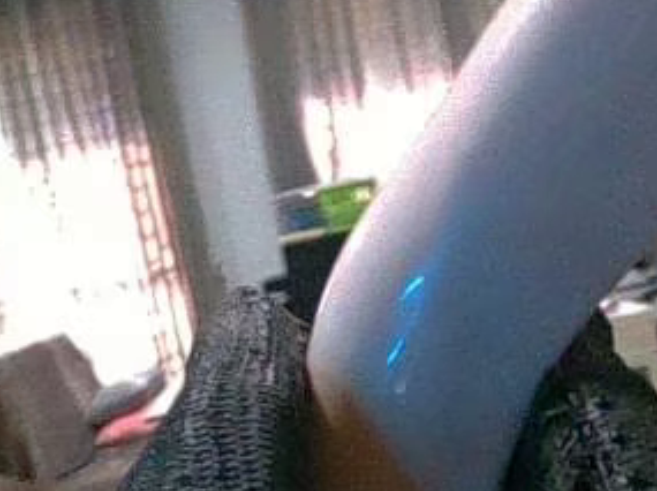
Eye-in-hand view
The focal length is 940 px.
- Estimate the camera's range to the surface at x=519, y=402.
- It's about 7.8 centimeters away.
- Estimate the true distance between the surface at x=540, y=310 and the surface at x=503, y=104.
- Around 1.7 centimeters, point to point.
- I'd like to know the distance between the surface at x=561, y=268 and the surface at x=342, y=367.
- Around 2.0 centimeters.
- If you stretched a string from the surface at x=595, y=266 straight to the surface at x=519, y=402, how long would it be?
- My estimate is 1.3 centimeters.
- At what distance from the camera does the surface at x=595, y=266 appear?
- It's 7.9 centimeters away.
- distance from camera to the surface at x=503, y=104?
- About 7.9 centimeters from the camera.
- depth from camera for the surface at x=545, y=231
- I'd estimate 7.8 centimeters.
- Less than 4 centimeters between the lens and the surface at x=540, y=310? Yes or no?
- no
